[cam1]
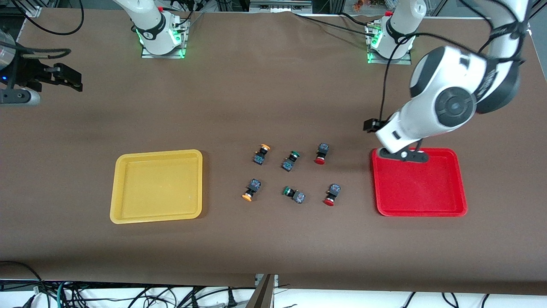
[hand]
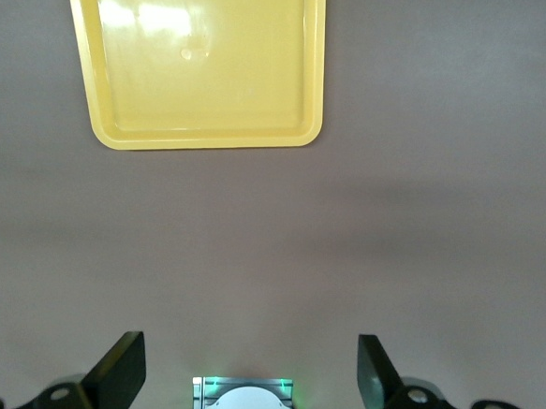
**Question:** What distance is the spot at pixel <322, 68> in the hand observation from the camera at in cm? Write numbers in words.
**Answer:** Fifty-one centimetres

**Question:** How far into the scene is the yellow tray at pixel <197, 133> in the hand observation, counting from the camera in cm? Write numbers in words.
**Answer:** Fifty-five centimetres

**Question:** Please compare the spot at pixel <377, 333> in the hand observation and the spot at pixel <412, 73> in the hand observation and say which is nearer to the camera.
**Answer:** The spot at pixel <412, 73> in the hand observation

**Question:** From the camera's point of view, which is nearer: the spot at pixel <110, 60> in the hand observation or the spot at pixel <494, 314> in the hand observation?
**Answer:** The spot at pixel <110, 60> in the hand observation

